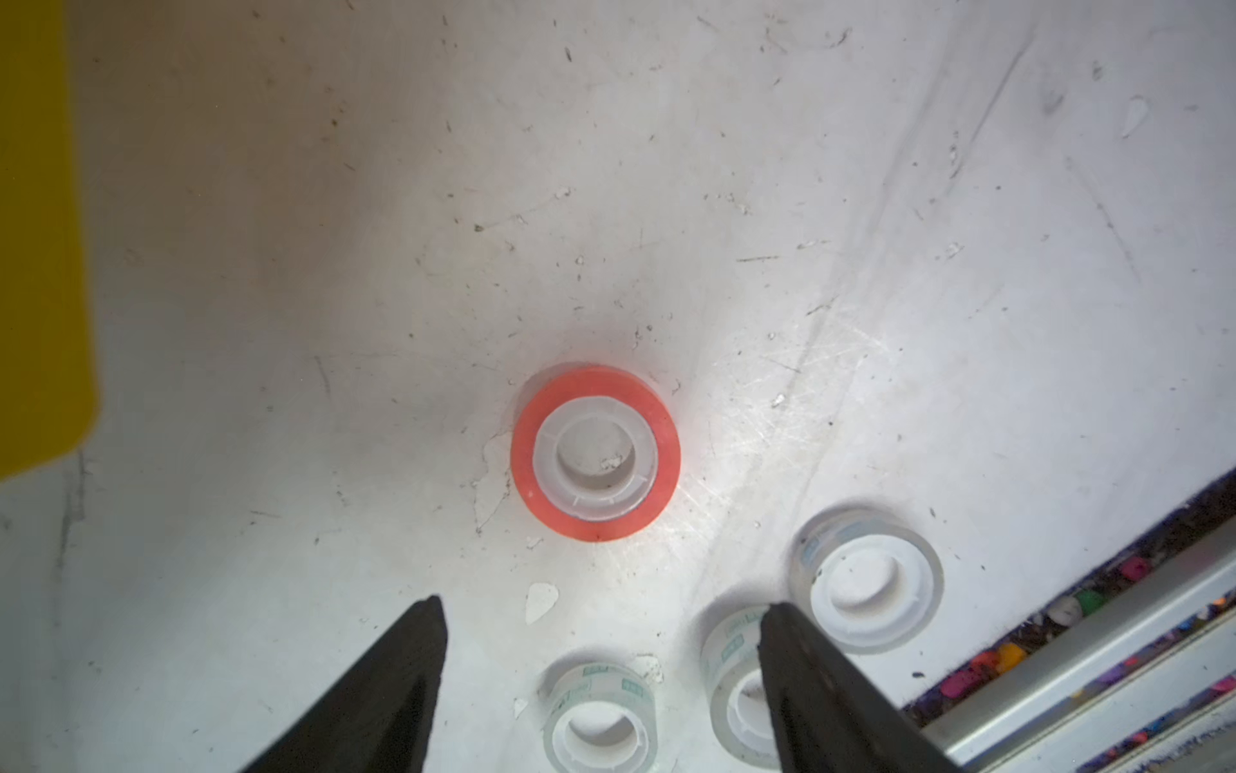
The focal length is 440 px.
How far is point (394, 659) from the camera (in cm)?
7.4
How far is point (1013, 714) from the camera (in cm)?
16.5
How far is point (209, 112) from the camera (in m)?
0.127
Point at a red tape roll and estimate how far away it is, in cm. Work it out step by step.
Position in the image: (589, 382)
Edges: (535, 395), (656, 516)
Size in pixels = √((656 - 535)² + (516 - 395)²) = 171 px
Physical size ≈ 5.4 cm
Depth = focal length × physical size / size in pixels = 440 × 5.4 / 171 = 13.9 cm
